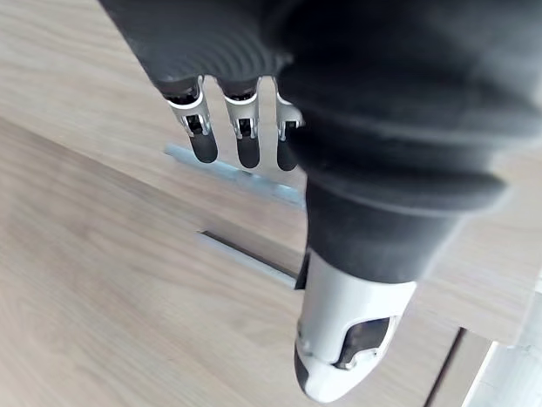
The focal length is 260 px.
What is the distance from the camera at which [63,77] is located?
28.0cm

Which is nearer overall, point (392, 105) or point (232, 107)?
point (392, 105)

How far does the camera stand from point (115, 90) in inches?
9.99

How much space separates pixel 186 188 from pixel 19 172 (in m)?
0.340

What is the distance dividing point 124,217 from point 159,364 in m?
0.167

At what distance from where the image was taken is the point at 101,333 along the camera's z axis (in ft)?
1.029

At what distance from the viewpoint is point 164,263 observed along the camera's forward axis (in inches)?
11.25

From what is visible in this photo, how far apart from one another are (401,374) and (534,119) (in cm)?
21.4

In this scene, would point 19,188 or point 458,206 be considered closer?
point 458,206

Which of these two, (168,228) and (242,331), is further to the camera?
(168,228)

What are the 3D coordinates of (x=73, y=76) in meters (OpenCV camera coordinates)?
(-0.196, -0.126, 0.274)

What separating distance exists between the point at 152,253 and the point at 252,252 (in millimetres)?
122

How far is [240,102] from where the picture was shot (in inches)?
5.51

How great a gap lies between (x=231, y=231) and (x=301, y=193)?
106 millimetres

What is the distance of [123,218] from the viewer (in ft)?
1.026

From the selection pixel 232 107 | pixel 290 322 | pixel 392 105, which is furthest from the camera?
pixel 290 322

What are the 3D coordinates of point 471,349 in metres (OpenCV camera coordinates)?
(0.133, 0.097, 0.168)

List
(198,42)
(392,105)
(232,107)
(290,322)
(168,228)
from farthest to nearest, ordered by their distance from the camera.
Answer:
(168,228) → (290,322) → (232,107) → (198,42) → (392,105)

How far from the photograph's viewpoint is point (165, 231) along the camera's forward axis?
28.7cm

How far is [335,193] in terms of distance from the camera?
2.03 inches

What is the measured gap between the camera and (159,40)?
0.066 meters

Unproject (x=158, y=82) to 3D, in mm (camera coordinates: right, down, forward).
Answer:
(-44, -47, 106)

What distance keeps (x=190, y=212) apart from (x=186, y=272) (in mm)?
62
